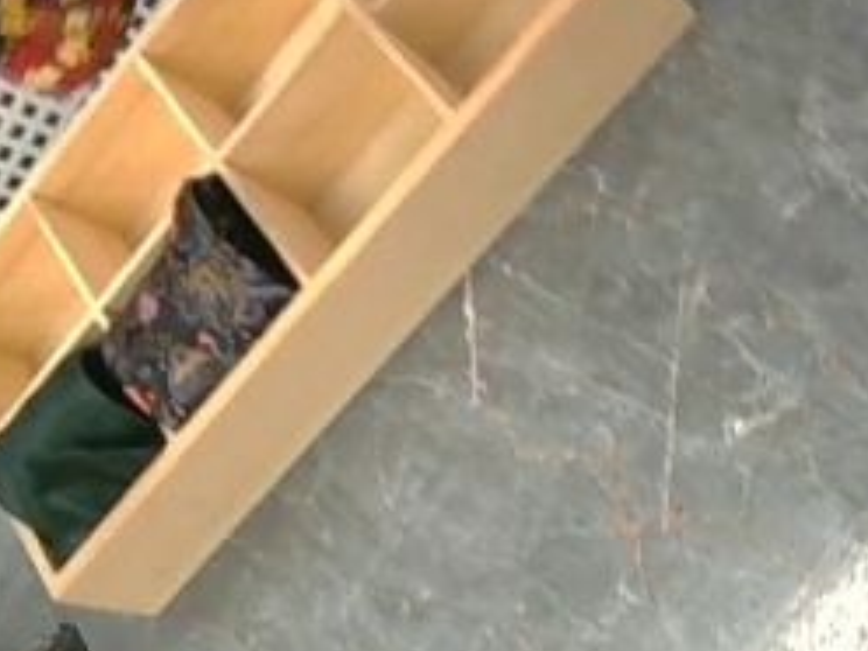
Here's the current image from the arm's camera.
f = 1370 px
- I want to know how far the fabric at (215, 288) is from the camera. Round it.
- 47cm
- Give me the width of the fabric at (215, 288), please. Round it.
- 4cm
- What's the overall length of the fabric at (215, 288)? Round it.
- 7cm
